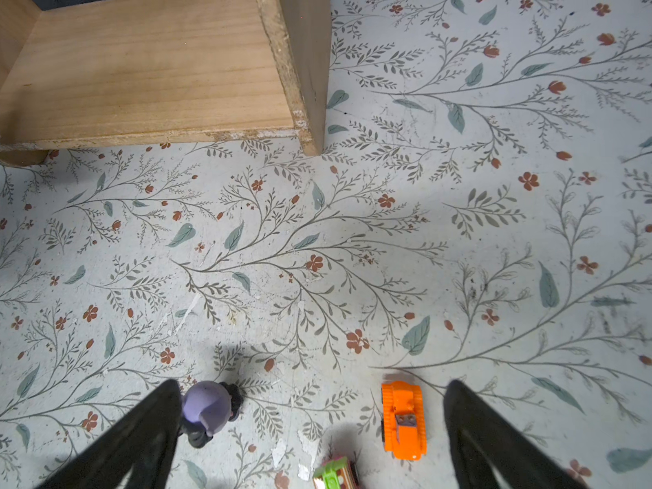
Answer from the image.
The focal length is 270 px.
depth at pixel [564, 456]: 201 mm
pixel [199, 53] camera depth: 274 mm
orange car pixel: [404, 419]
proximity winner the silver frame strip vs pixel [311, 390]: Can't see any silver frame strip
